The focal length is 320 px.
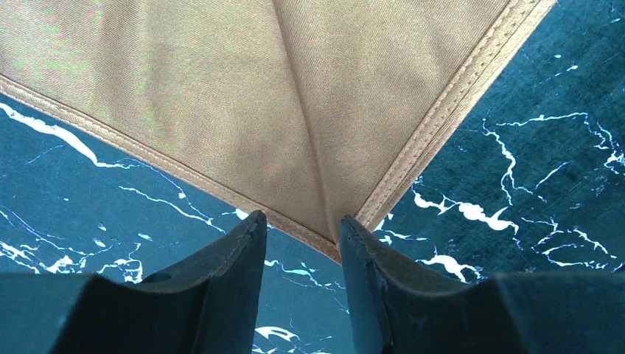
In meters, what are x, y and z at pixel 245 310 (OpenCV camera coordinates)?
(-0.020, 0.042, 0.101)

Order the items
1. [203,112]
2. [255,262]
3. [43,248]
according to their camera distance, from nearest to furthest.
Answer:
1. [255,262]
2. [203,112]
3. [43,248]

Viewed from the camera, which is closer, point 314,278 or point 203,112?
point 203,112

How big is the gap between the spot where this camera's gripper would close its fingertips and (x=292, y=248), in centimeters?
3.2

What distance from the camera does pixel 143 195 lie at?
0.538ft

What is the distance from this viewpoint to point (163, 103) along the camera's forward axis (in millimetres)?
139

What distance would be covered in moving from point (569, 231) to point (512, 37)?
10.6 centimetres

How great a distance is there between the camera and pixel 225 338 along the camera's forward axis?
78 mm

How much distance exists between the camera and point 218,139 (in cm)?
14.5

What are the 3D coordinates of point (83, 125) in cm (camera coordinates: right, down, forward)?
(-10.0, -2.4, 14.2)

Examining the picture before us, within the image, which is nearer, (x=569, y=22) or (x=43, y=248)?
(x=569, y=22)

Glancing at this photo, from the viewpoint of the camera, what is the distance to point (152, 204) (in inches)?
6.54

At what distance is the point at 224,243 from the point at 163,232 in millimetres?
88

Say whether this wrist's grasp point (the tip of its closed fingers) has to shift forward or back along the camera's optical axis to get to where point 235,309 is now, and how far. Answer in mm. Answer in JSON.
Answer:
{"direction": "back", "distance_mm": 63}

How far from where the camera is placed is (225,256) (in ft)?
0.299

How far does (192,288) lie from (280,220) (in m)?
0.101

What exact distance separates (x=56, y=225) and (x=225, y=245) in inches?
5.34

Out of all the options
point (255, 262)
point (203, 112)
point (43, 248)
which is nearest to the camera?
point (255, 262)

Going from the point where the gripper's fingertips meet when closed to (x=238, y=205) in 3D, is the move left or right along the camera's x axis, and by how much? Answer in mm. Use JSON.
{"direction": "left", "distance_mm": 31}

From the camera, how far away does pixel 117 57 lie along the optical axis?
131mm

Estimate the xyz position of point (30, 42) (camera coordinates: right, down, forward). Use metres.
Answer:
(-0.113, -0.056, 0.129)

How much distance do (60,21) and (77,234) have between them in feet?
0.367

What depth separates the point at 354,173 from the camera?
0.481 ft

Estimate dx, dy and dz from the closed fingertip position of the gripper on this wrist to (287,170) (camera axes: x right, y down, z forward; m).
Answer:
(-0.007, -0.022, 0.001)

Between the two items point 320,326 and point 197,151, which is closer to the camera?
point 197,151

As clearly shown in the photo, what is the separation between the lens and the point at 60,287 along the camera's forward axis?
32mm

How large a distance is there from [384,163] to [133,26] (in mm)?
119
